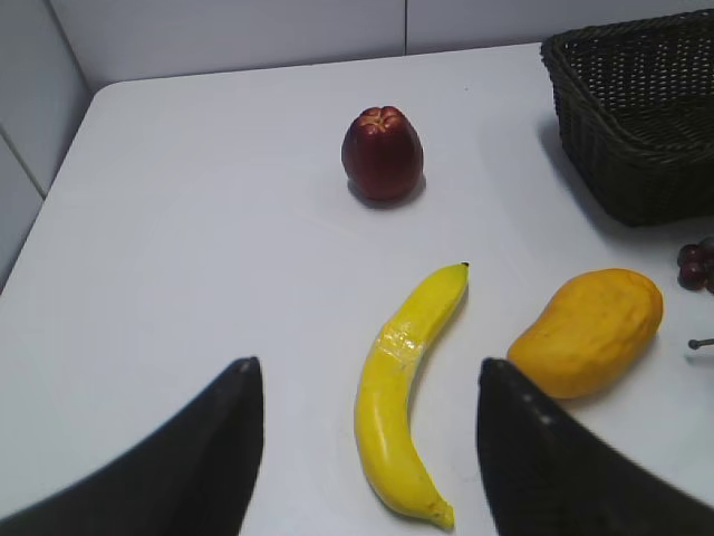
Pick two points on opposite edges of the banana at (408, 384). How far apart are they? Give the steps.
True span ≈ 14.9 cm
Edges: (401, 514), (414, 289)
Apparent span = √((414 - 401)² + (514 - 289)²) = 225 px
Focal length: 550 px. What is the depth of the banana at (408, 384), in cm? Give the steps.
Distance = focal length · true span / apparent span = 550 · 14.9 / 225 = 36.4 cm
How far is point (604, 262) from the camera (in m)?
0.439
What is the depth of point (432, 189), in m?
0.511
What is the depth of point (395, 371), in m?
0.349
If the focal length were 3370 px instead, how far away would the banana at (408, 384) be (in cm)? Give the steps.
Distance = focal length · true span / apparent span = 3370 · 14.9 / 225 = 223.2 cm
